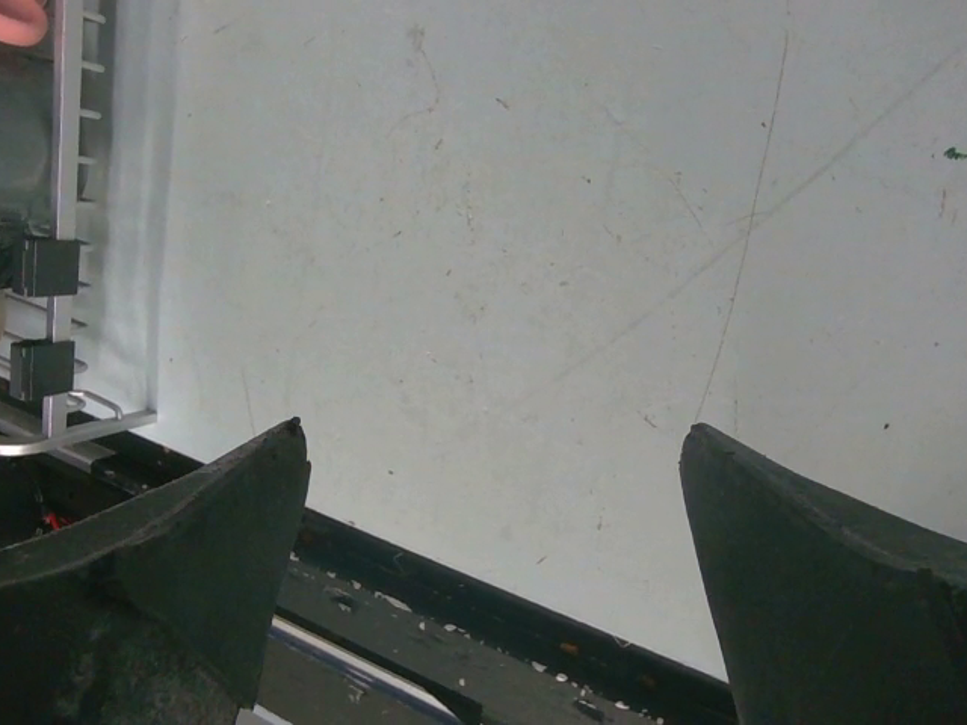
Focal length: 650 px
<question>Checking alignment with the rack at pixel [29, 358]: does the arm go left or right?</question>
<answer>left</answer>
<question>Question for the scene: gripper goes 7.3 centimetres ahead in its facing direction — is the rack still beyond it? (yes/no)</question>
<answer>Yes.</answer>
